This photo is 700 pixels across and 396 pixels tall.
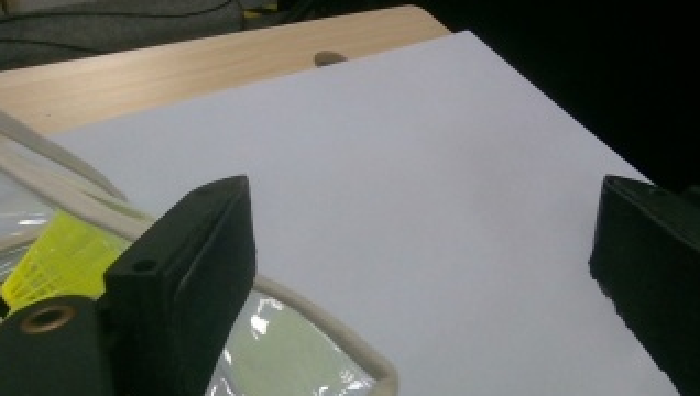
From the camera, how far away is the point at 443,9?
135.6 cm

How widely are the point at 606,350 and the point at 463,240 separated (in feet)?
0.503

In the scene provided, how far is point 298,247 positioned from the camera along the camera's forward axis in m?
0.377

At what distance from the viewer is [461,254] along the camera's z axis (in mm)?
424

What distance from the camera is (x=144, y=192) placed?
0.365m

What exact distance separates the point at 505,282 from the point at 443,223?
0.075 metres

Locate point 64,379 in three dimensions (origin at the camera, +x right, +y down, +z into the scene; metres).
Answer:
(-0.031, 0.020, 0.054)

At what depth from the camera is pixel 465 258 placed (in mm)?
422

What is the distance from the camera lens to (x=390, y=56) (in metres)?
0.589

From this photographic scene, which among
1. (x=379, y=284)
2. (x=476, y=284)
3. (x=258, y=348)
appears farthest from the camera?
(x=476, y=284)

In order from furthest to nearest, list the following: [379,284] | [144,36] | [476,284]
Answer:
[144,36]
[476,284]
[379,284]

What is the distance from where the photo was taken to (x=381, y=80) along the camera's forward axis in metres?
0.551

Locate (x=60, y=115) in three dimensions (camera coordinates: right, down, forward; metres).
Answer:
(-0.244, -0.070, 0.411)

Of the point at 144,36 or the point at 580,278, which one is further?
the point at 144,36

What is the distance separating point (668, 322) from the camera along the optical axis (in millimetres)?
77

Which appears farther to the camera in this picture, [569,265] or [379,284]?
[569,265]

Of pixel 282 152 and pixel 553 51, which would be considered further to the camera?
pixel 553 51

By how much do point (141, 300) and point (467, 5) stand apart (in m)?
1.359

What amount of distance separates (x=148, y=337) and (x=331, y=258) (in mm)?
315

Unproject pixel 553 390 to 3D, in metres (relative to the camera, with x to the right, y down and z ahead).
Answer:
(0.158, 0.149, 0.367)

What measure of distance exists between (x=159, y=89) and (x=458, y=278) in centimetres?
33.3

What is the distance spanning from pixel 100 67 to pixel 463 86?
0.408 m

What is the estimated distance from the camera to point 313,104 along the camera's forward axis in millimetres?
488
